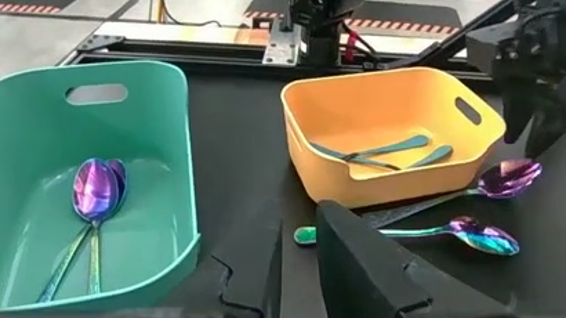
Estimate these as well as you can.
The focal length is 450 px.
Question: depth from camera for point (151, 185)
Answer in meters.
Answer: Around 0.461 meters

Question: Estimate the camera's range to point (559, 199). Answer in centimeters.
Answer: Around 47.3 centimeters

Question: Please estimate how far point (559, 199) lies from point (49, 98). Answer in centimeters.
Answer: Around 52.7 centimeters

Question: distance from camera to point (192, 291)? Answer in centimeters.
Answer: Around 6.3 centimeters

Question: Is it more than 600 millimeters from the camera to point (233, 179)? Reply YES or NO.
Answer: NO

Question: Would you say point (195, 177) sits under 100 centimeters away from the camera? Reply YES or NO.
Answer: YES

